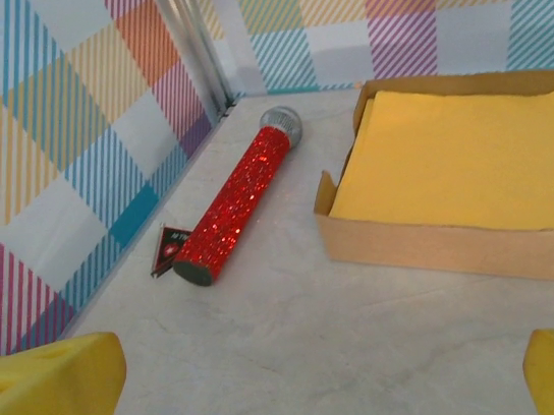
Input: Compute the distance along the gripper's forward axis from the finger tips to the red glitter microphone at <234, 206>. Report lengths in inches. Answer in JSON.
Output: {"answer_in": 10.5}
Input: L/R offset to the red glitter microphone at <234, 206> from the tips? Report lengths in inches. Answer in JSON. Positive means left.
Output: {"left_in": 3.1}
